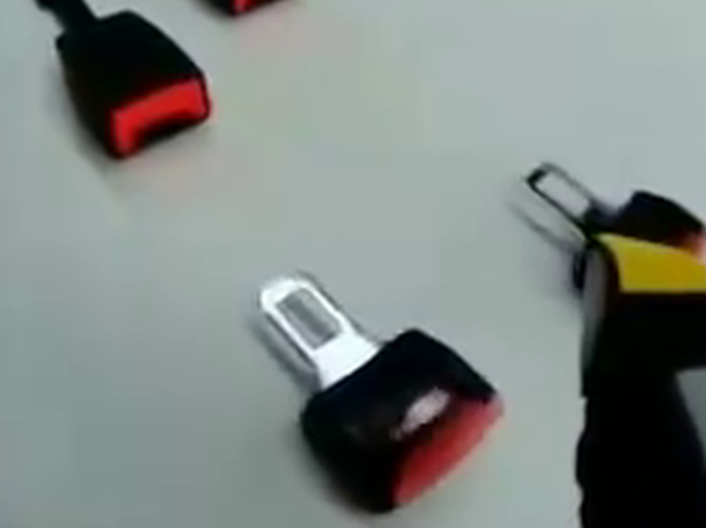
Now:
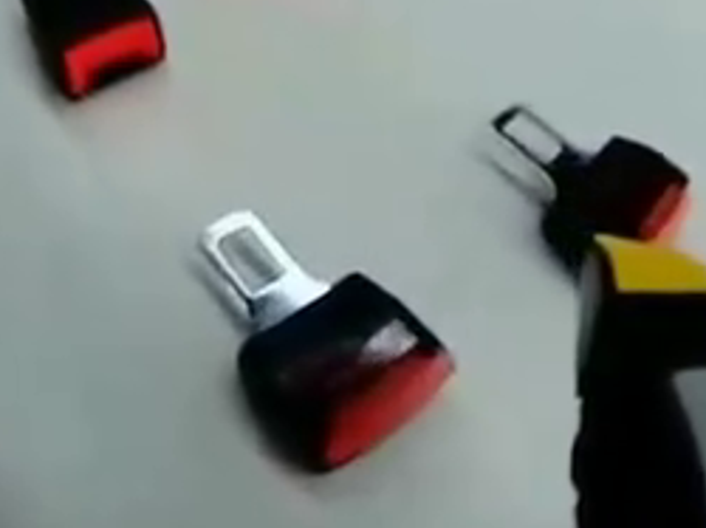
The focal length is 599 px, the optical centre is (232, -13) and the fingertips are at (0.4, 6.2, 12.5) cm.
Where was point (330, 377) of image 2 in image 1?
[396, 428]
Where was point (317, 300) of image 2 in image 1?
[377, 356]
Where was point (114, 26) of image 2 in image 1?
[160, 87]
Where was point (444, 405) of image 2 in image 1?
[495, 444]
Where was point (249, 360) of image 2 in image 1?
[313, 414]
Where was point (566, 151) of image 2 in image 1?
[594, 205]
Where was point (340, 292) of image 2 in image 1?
[399, 347]
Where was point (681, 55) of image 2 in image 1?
[693, 104]
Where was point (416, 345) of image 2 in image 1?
[472, 393]
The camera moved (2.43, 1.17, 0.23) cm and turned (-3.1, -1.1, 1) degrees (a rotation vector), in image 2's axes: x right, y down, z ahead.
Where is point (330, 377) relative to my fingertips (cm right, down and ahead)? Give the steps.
Match in image 1: (396, 428)
Lens distortion: too large to triangulate
Estimated depth ≈ 12.8 cm
Right of the camera ≈ 2.5 cm
Down from the camera ≈ 10.0 cm
From the fingertips = (right, down, depth) - fingertips = (2.5, 10.0, 12.8) - (0.4, 6.2, 12.5) = (2.1, 3.8, 0.3) cm
Would closing now pinch that exact spot? no
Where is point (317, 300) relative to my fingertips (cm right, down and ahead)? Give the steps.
Match in image 1: (377, 356)
Lens distortion: too large to triangulate
Estimated depth ≈ 15.0 cm
Right of the camera ≈ 2.4 cm
Down from the camera ≈ 8.8 cm
From the fingertips = (right, down, depth) - fingertips = (2.4, 8.8, 15.0) - (0.4, 6.2, 12.5) = (2.0, 2.6, 2.5) cm
Would closing now pinch that exact spot? no
